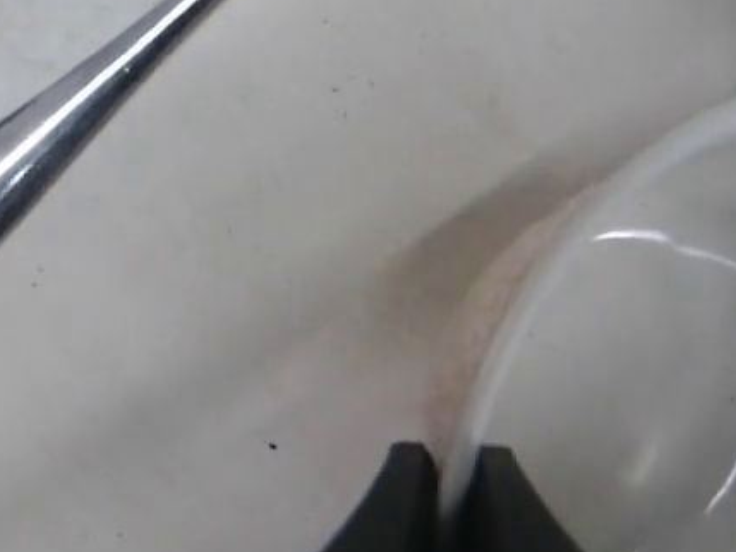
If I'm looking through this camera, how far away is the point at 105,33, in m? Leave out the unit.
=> 0.176
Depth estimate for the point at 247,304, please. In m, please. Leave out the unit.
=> 0.191
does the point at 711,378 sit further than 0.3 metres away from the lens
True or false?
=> false
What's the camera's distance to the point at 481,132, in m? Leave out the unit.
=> 0.191
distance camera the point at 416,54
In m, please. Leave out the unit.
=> 0.186
